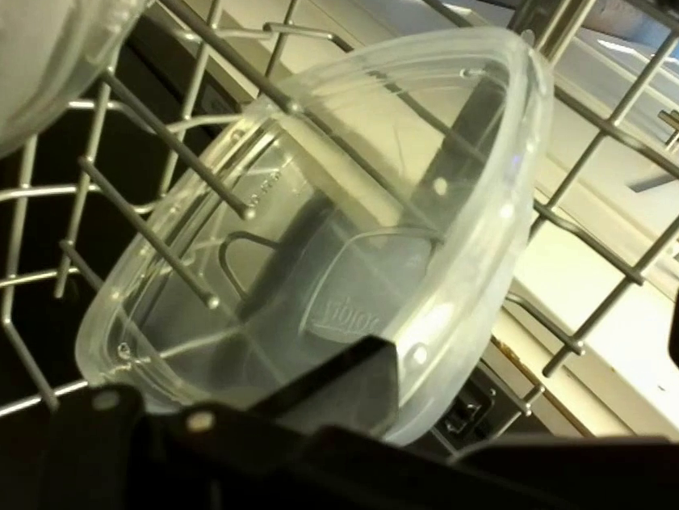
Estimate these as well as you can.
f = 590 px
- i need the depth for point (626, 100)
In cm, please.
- 20.7 centimetres
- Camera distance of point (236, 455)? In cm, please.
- 9.7 centimetres
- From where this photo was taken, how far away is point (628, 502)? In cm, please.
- 8.0 centimetres
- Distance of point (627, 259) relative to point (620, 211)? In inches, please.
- 3.1 inches
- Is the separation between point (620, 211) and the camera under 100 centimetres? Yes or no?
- yes
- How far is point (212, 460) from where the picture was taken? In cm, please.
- 9.5 centimetres
